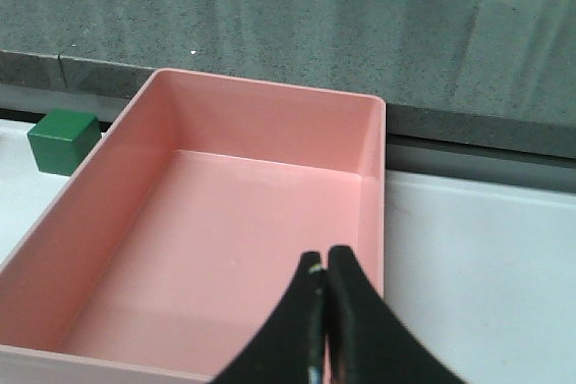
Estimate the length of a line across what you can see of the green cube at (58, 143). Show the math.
Real span ≈ 7.2 cm
Edge pixels: (38, 164), (89, 113)
Span in pixels = √((89 − 38)² + (164 − 113)²) = 72 px
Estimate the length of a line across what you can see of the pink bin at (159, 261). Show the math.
Real span ≈ 24.1 cm
Edge pixels: (24, 237), (382, 237)
Span in pixels = 382 − 24 = 358 px
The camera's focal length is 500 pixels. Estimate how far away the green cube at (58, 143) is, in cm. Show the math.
Depth = focal length × real span / span in pixels = 500 × 7.2 / 72 = 50.0 cm
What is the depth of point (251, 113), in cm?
53.2
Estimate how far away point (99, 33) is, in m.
0.578
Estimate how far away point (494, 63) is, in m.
0.628
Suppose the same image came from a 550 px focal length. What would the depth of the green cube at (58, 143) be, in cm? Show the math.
Depth = focal length × real span / span in pixels = 550 × 7.2 / 72 = 55.0 cm
